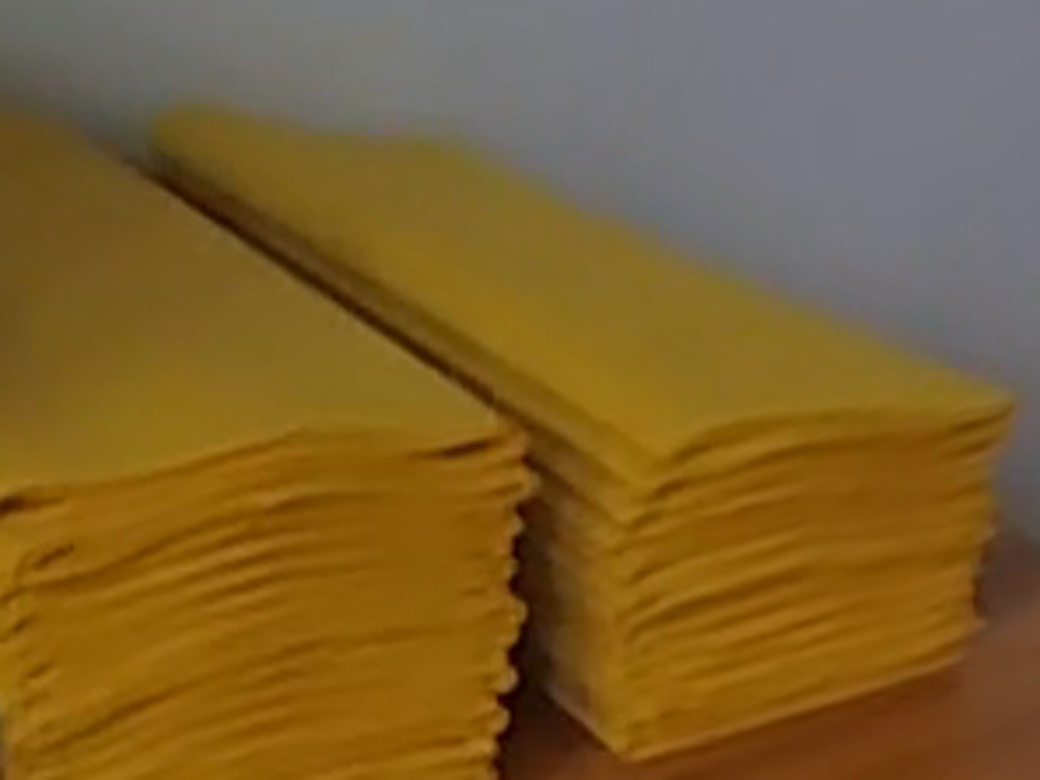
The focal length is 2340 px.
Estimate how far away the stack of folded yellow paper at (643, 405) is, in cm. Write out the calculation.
Edges: (148, 155), (992, 536)
Real size ≈ 30.2 cm
Apparent size = √((992 − 148)² + (536 − 155)²) = 926 px
Distance = focal length × real size ÷ apparent size = 2340 × 30.2 ÷ 926 = 76.3 cm
